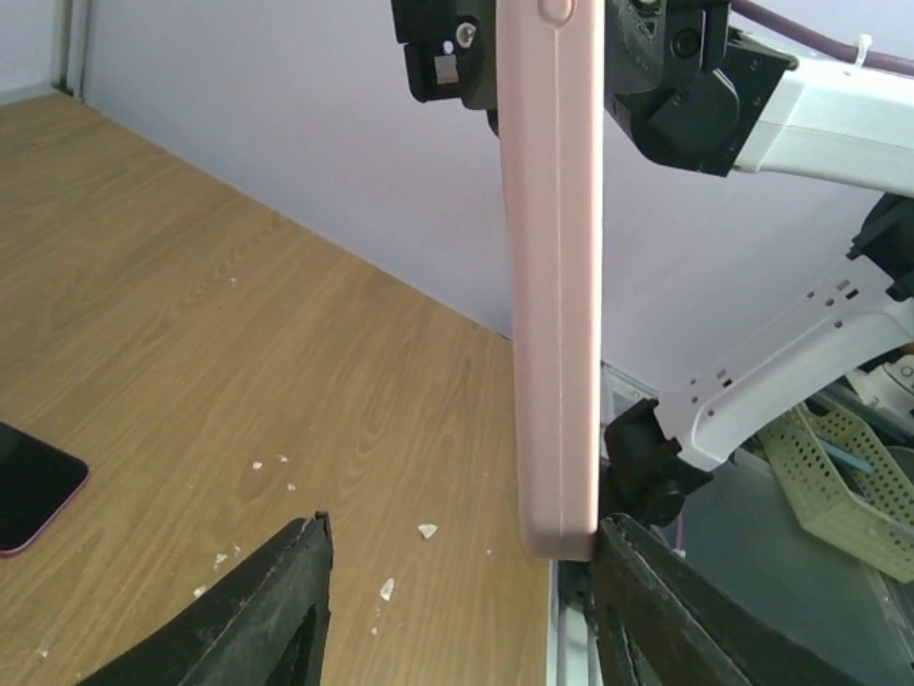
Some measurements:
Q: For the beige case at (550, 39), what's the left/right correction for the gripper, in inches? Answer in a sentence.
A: The sideways correction needed to align the end effector with the beige case at (550, 39) is 0.4 in to the right.
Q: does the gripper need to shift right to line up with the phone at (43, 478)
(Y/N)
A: N
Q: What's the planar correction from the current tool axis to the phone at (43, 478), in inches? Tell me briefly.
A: You'd move 10.3 in to the left and 6.0 in down.
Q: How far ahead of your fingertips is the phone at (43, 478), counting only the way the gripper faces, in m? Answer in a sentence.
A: The approach depth from the fingertips to the phone at (43, 478) is about 0.210 m.
